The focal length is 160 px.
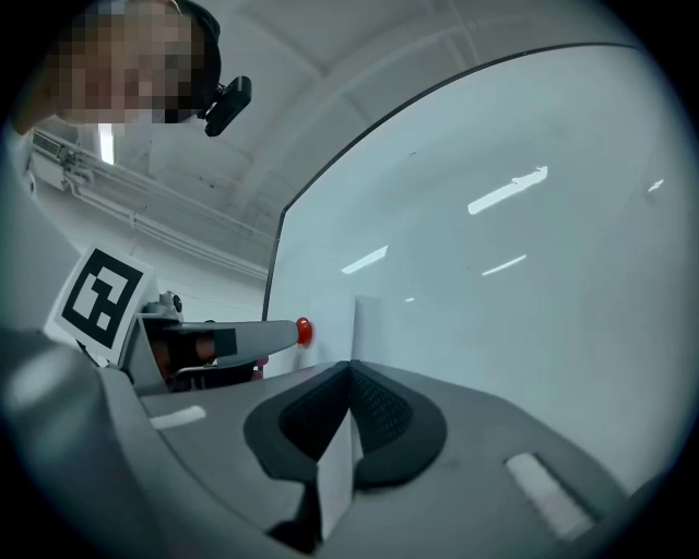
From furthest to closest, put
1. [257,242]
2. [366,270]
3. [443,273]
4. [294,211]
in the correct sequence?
[257,242], [294,211], [366,270], [443,273]

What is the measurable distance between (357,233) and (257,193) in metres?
2.993

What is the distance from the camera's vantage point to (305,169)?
2140mm

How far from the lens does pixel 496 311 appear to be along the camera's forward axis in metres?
0.075

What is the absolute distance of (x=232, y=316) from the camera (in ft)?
7.983

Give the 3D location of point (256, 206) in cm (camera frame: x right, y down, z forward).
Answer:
(-166.4, -128.5, 257.5)

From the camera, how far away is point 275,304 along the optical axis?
0.865 ft

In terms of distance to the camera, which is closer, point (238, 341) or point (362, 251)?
point (238, 341)

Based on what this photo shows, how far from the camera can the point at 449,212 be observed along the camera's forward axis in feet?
0.363

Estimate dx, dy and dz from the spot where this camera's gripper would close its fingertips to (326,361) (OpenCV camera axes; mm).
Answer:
(-16, 27, 43)

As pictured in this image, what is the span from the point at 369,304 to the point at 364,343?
0.114 feet

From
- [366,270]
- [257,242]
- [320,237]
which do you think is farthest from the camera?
[257,242]

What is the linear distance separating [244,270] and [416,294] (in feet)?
10.160

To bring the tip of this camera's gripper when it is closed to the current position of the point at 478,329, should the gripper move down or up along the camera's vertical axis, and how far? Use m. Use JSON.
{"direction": "up", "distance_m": 0.024}

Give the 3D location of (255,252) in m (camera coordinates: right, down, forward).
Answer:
(-1.744, -0.486, 2.784)

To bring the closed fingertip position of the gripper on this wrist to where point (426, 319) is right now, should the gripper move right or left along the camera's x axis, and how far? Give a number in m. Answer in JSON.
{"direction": "right", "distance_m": 0.058}

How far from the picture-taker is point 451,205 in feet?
0.363

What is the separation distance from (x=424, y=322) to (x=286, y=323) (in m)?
0.118

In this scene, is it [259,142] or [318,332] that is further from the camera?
[259,142]

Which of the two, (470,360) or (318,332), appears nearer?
(470,360)

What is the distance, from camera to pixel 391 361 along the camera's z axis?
10.9 centimetres

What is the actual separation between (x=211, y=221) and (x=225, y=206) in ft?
1.139

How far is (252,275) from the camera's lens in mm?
2738

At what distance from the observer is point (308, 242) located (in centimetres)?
24.4

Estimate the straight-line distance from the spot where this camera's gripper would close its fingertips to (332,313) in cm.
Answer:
6.1

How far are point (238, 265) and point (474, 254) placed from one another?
308.4 cm

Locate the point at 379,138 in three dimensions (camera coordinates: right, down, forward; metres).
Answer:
(0.045, -0.216, 0.206)
